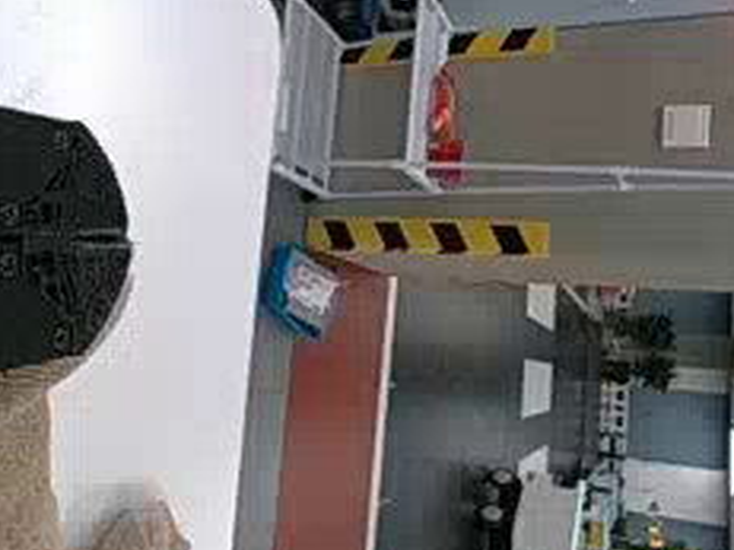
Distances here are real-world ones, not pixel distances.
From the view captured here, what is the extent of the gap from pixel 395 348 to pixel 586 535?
586.4 cm

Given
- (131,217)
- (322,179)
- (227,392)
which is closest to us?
(131,217)

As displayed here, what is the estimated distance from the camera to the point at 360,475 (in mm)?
2857

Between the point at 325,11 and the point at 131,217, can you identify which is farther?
the point at 325,11

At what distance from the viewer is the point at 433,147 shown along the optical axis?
1.958 m

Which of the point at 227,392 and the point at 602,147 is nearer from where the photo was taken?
the point at 227,392

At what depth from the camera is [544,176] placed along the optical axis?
2.008 metres

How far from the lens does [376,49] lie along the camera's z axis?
2295 mm

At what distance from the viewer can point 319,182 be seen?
2.244 meters

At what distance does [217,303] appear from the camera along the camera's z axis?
0.489 m

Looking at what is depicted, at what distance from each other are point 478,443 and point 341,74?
3282 millimetres

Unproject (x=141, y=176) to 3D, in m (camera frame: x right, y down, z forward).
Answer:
(-0.137, -0.060, 0.413)

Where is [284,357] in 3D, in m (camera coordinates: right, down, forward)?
(-0.264, 0.262, 2.213)

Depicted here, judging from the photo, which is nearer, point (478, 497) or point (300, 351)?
point (300, 351)

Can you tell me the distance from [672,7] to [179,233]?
6.500ft

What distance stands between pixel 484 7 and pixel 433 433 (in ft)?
7.830

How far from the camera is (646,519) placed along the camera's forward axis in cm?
1308.9

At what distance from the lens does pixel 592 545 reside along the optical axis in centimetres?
791.9

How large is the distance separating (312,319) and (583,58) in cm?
113.6

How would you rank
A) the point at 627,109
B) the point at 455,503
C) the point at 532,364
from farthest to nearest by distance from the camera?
the point at 532,364 → the point at 455,503 → the point at 627,109

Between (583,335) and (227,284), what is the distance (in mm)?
11128

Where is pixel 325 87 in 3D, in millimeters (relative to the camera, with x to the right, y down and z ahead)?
(-136, -617, 2231)

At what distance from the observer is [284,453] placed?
2.248m
